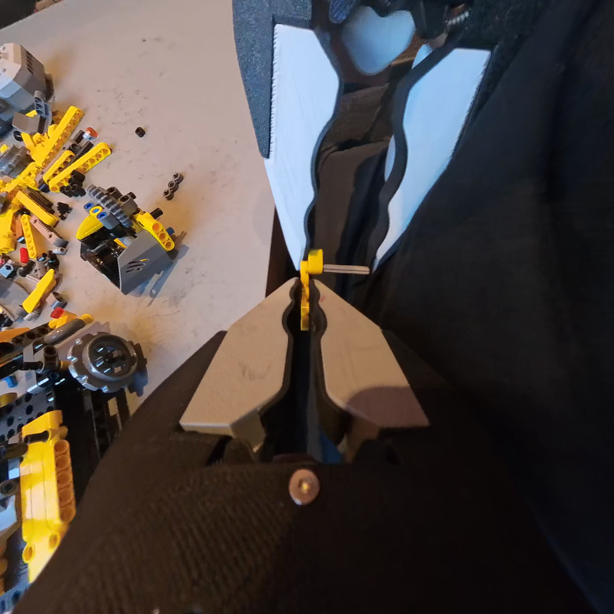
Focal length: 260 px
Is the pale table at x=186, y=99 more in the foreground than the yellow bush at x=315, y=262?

No.

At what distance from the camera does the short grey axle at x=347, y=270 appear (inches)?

Roughly 5.6 inches.

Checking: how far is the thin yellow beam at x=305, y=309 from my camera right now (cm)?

It's 13.3 centimeters away.

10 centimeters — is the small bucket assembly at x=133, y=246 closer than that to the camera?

No.

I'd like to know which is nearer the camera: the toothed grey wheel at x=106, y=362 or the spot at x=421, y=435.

The spot at x=421, y=435 sits closer.

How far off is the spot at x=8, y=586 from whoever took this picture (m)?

It's roughly 0.130 meters from the lens.

